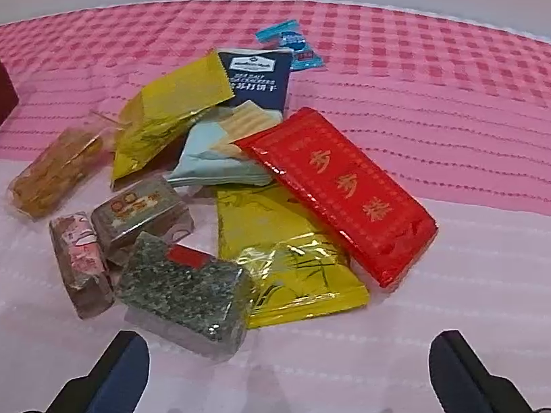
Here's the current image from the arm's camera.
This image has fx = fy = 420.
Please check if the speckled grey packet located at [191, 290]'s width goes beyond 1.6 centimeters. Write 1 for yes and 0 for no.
1

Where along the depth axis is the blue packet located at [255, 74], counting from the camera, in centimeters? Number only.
26.2

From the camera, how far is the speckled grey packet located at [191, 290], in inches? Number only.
7.0

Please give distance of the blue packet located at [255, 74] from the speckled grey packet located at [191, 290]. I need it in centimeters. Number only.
15.4

